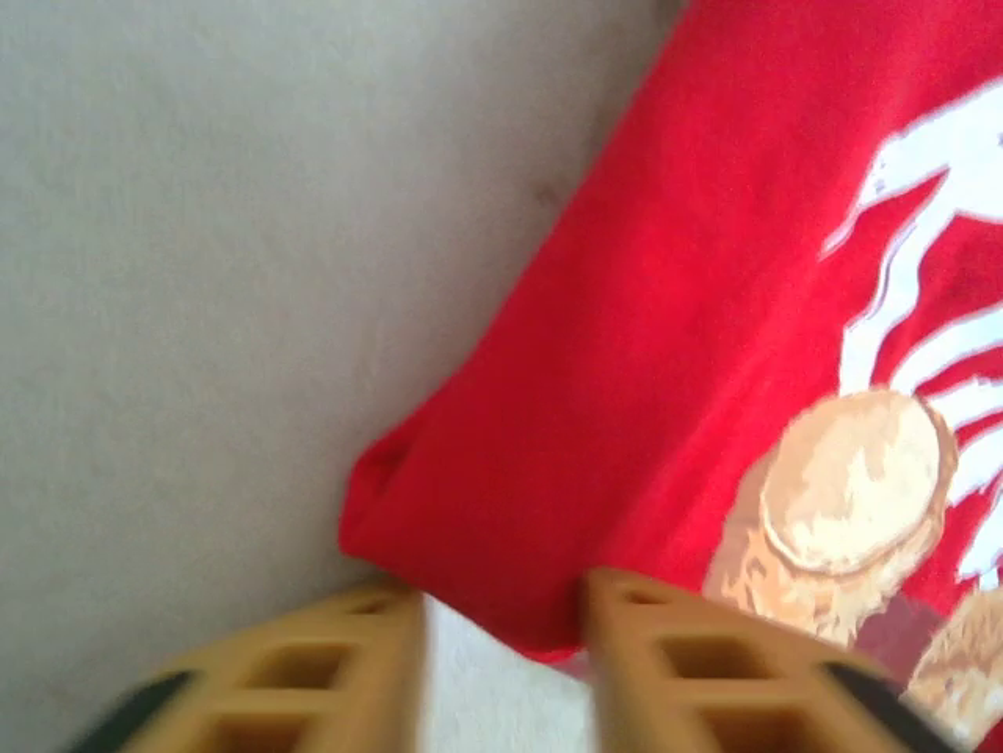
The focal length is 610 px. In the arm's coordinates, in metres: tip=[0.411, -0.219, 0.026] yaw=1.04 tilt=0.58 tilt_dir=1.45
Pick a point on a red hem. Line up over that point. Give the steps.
Red hem: pixel (517, 582)
Where the gripper would land: (500, 595)
Gap right in the picture ≈ -0.002 m
Gap up in the picture ≈ 0.008 m
Picture right, in the arm's axes = (cos(yaw), sin(yaw)) = (cos(1.04), sin(1.04)) = (0.506, 0.862)
Picture up, in the arm's axes = (-sin(yaw), cos(yaw)) = (-0.862, 0.506)
Move = gap right × picture right + gap up × picture up = -0.002 × (0.506, 0.862) + 0.008 × (-0.862, 0.506) = (-0.008, 0.002) m
Target = tip + move = (0.411, -0.219) + (-0.008, 0.002) = (0.403, -0.217) m
Distance to move = √((-0.008)² + 0.002²) = 0.008 m
Lined up before moving (within 0.02 m)? 0.008 < 0.02, so yes
